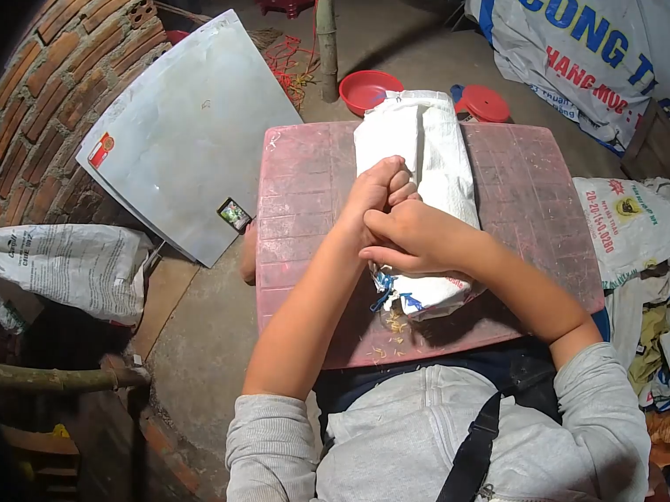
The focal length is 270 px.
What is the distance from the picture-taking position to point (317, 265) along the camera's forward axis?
304 millimetres

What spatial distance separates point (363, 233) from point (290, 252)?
0.13 m

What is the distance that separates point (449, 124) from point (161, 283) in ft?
3.47

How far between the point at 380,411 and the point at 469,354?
0.590 ft

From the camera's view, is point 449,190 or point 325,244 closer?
point 325,244

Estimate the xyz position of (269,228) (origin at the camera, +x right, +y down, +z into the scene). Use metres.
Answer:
(-0.100, -0.034, 0.404)

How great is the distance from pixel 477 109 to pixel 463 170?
0.72 meters

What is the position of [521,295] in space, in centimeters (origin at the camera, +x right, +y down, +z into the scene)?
(21.6, 5.3, 25.8)

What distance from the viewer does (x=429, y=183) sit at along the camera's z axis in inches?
13.77

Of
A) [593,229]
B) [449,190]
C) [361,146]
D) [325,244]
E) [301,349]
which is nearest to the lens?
[301,349]

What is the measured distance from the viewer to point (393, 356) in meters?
0.34

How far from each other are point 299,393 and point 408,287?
18.3cm

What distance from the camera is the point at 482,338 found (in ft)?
1.09

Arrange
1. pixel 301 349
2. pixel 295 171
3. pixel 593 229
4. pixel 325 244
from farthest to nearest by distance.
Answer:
1. pixel 593 229
2. pixel 295 171
3. pixel 325 244
4. pixel 301 349

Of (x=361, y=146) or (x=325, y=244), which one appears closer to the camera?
(x=325, y=244)

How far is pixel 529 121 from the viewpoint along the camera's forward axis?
1046 millimetres

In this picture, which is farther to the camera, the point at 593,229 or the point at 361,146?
the point at 593,229

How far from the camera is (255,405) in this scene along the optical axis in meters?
0.25

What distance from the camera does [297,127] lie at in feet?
1.50

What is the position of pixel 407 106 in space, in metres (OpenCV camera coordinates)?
(0.104, -0.222, 0.360)

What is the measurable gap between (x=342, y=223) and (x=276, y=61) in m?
1.28

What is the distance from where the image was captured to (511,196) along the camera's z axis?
0.39m

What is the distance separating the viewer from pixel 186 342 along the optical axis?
0.82 metres
